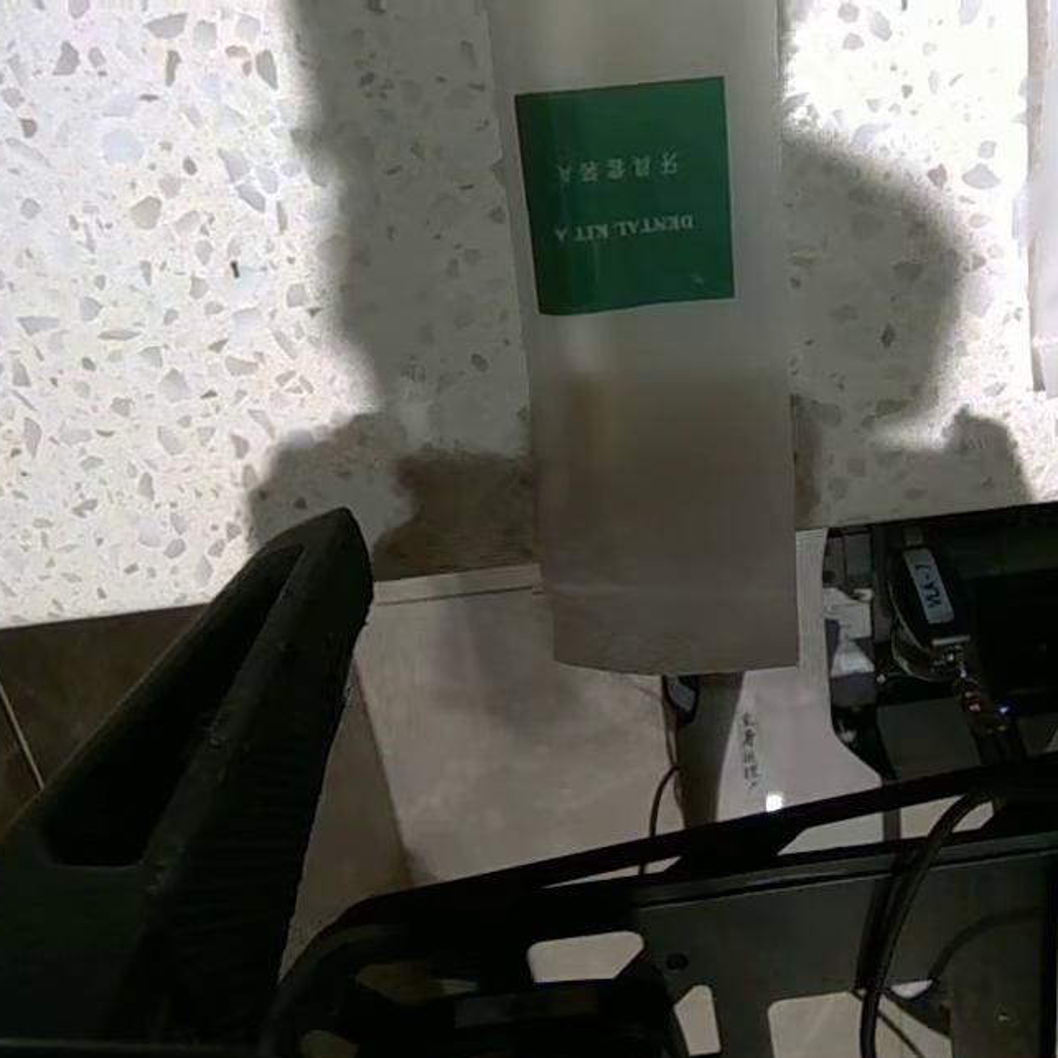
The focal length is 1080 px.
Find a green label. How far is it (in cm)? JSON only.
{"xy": [627, 183], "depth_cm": 14.1}
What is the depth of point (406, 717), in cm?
123.3
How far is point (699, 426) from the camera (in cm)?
15.6
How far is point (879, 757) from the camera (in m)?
0.942
